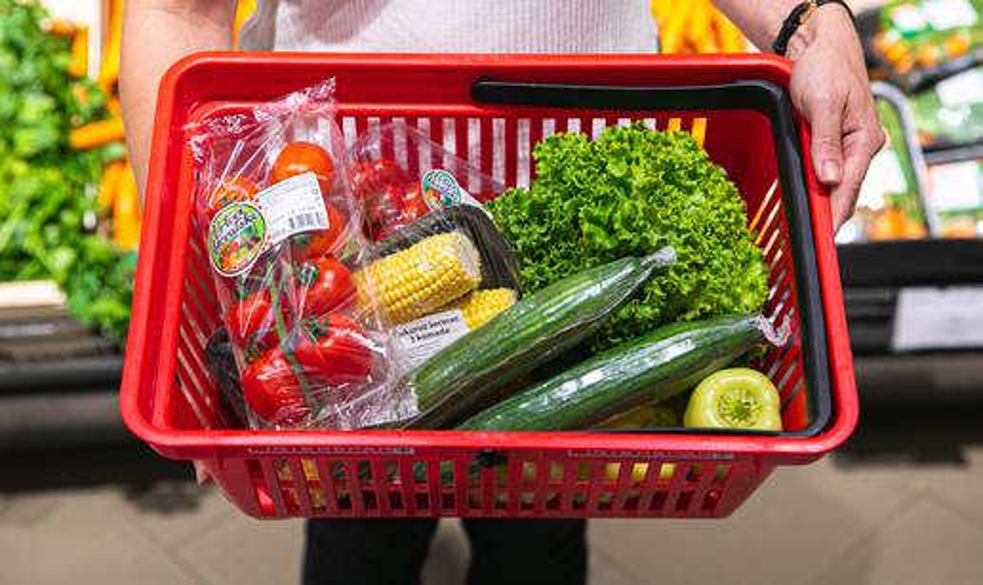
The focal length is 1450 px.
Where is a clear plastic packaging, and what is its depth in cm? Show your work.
Location: (294, 267)
Edges: (256, 107), (332, 427)
Size in pixels = √((332 - 256)² + (427 - 107)²) = 329 px
Physical size ≈ 20.1 cm
Distance = focal length × physical size / size in pixels = 1450 × 20.1 / 329 = 88.6 cm
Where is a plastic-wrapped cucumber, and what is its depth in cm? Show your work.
Location: (627, 374)
Edges: (460, 427), (768, 324)
Size in pixels = √((768 - 460)² + (427 - 324)²) = 325 px
Physical size ≈ 19.7 cm
Distance = focal length × physical size / size in pixels = 1450 × 19.7 / 325 = 87.9 cm
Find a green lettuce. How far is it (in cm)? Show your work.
Location: (637, 221)
Edges: (511, 189), (766, 273)
Size in pixels = √((766 - 511)² + (273 - 189)²) = 268 px
Physical size ≈ 17.4 cm
Distance = focal length × physical size / size in pixels = 1450 × 17.4 / 268 = 94.1 cm
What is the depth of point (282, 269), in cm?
88.0
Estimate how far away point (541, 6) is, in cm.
101.1
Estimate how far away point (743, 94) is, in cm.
96.3
